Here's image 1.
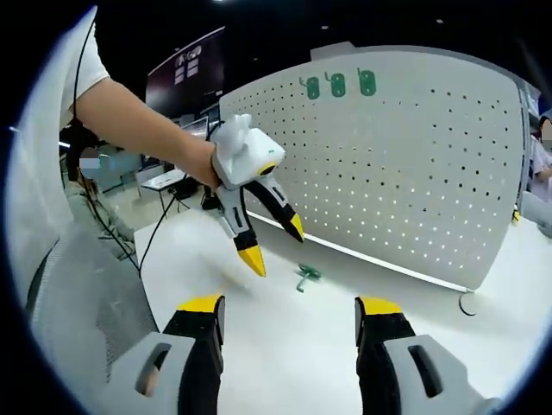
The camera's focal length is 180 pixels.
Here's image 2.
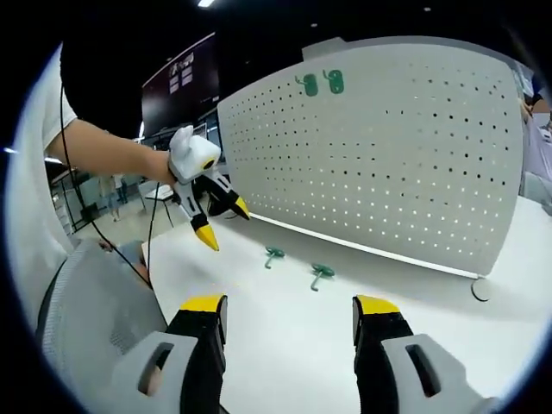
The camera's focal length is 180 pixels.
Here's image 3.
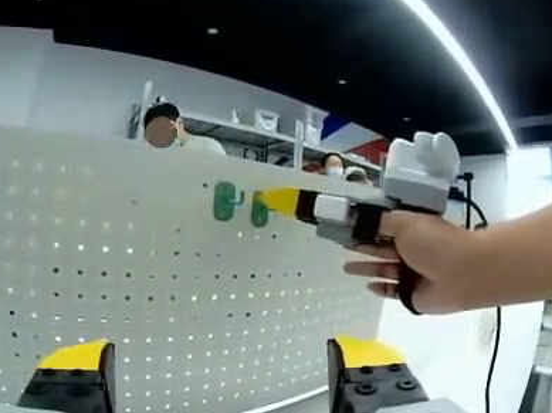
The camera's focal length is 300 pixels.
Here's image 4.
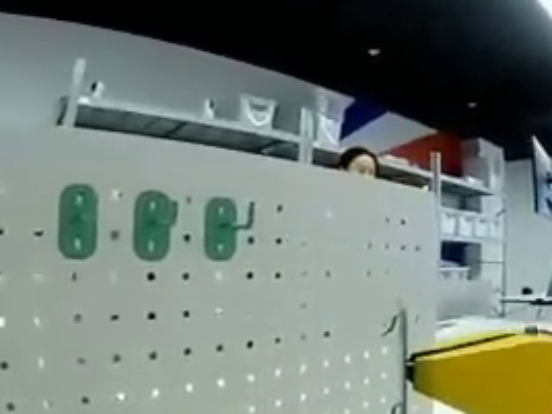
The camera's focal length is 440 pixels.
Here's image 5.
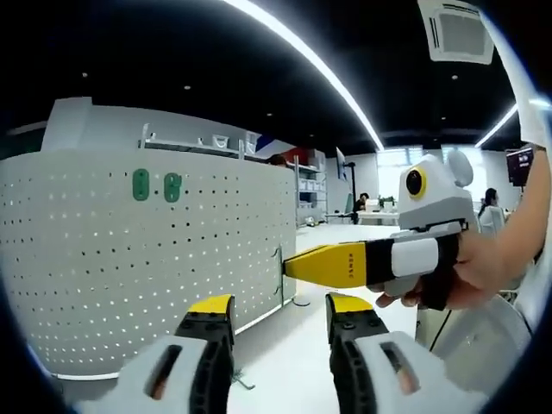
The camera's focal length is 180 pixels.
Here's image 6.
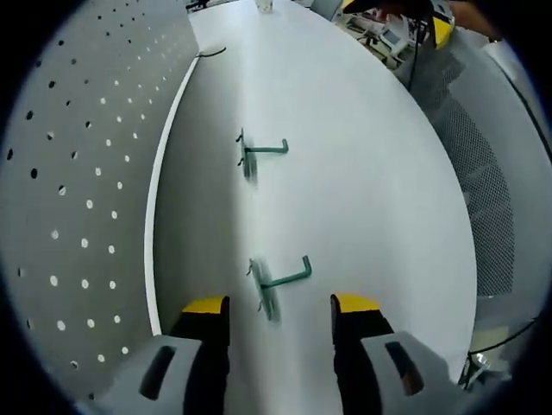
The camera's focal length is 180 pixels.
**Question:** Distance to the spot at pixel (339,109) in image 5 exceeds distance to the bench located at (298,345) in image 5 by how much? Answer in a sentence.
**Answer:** It's 279.3 cm farther away.

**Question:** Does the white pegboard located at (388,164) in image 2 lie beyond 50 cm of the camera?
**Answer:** no

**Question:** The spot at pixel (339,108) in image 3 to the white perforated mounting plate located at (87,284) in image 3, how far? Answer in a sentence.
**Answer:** That's roughly 402.8 cm.

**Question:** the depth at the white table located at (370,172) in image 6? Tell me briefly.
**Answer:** About 14.9 cm.

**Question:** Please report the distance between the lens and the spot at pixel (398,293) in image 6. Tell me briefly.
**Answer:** About 11.7 cm from the camera.

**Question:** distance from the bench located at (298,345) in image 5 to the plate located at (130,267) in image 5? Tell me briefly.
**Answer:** 33.2 cm

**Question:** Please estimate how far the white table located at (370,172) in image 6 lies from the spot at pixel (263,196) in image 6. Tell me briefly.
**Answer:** About 9.9 cm apart.

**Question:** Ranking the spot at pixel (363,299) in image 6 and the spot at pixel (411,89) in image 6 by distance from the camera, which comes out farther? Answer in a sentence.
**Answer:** My answer is the spot at pixel (411,89) in image 6.

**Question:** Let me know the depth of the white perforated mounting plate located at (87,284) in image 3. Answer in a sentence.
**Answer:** I'd say 25.2 cm.

